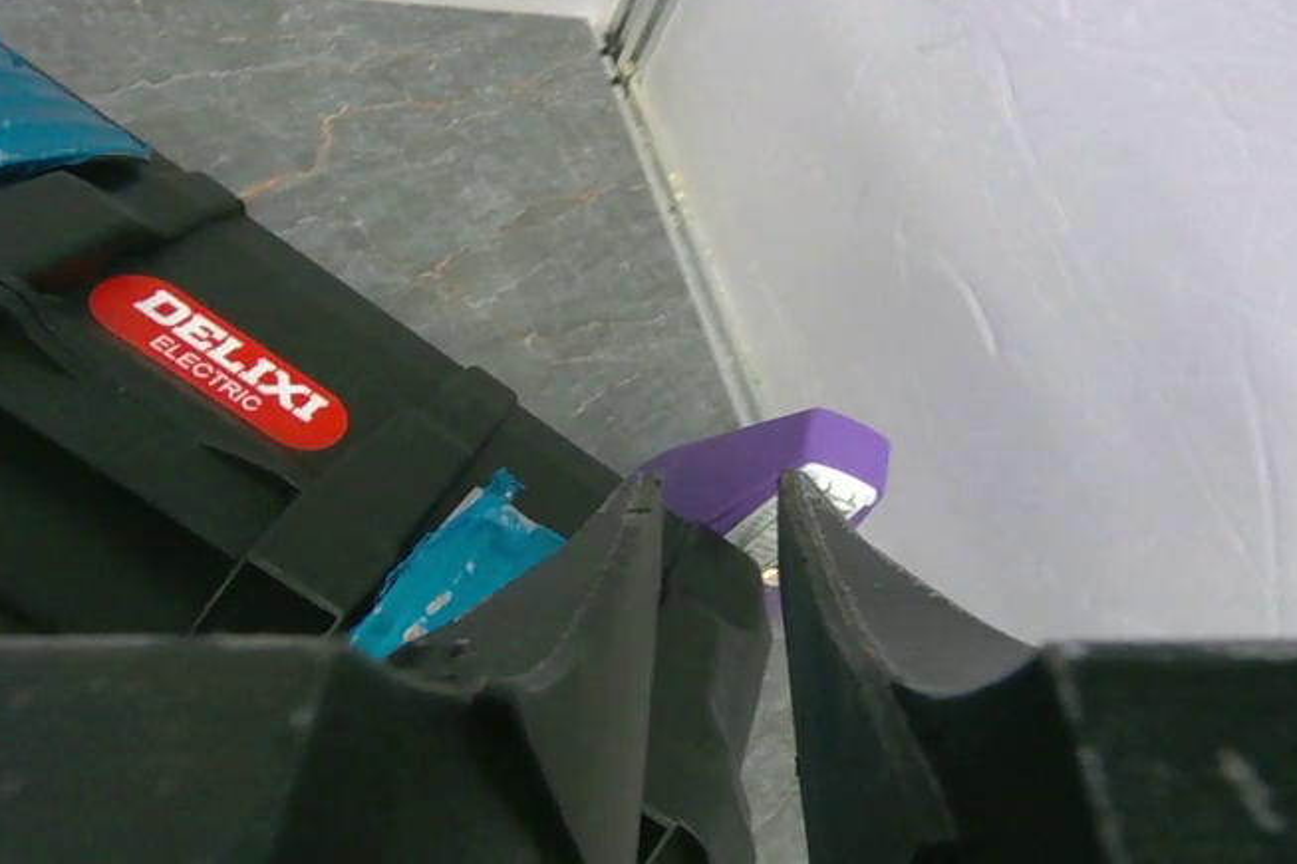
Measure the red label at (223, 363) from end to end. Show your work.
Actual span ~ 7.9 cm
Endpoints: (101, 282), (338, 439)
Apparent span = sqrt((338 - 101)**2 + (439 - 282)**2) = 284 px
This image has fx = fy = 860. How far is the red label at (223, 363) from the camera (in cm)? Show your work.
Distance = focal length * actual span / apparent span = 860 * 7.9 / 284 = 23.9 cm
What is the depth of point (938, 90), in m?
0.461
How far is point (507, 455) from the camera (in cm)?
28.4
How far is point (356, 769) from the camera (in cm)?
3.7
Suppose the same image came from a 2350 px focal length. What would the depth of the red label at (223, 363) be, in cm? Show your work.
Distance = focal length * actual span / apparent span = 2350 * 7.9 / 284 = 65.4 cm
